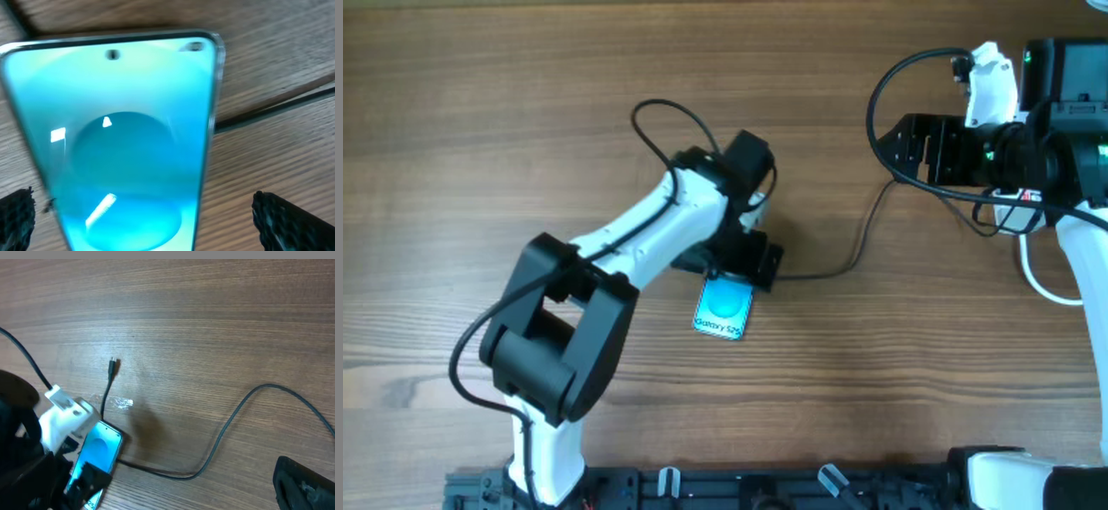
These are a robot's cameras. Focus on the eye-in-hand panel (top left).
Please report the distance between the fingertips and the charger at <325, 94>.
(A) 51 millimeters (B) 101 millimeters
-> B
